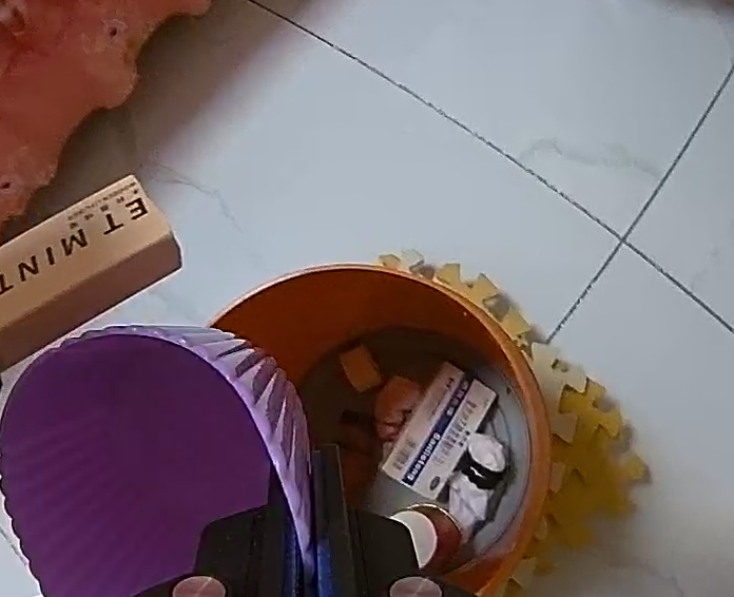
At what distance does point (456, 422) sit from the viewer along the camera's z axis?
539mm

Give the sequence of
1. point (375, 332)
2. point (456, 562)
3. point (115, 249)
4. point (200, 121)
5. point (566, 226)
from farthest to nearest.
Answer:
point (200, 121)
point (566, 226)
point (375, 332)
point (456, 562)
point (115, 249)

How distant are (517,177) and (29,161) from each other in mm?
575

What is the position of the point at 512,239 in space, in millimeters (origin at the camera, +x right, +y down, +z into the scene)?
(156, -62, 685)

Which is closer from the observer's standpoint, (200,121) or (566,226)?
(566,226)

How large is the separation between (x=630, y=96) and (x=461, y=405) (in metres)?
0.425

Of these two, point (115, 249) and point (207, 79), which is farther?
point (207, 79)

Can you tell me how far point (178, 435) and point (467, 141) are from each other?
25.38 inches

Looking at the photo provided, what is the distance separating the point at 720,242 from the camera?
2.093 feet

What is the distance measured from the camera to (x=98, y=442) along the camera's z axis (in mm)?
121

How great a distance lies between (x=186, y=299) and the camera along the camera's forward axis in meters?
0.741

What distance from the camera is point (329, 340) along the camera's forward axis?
1.804 ft

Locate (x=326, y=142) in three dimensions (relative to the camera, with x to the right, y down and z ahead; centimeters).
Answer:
(-4.6, -18.3, 75.2)

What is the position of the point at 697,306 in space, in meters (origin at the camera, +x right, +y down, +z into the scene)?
(0.352, 0.008, 0.629)

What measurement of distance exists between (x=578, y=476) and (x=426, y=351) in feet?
0.636

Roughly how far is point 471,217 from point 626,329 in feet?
0.673

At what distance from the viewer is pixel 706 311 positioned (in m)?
0.626

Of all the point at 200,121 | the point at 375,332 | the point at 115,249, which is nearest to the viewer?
the point at 115,249

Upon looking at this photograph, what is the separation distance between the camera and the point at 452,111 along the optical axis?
0.731 meters

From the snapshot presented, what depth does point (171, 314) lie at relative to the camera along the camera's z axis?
74.1 centimetres

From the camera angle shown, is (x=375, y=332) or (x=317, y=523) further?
(x=375, y=332)

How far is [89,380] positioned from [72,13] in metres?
0.654

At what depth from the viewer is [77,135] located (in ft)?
2.699
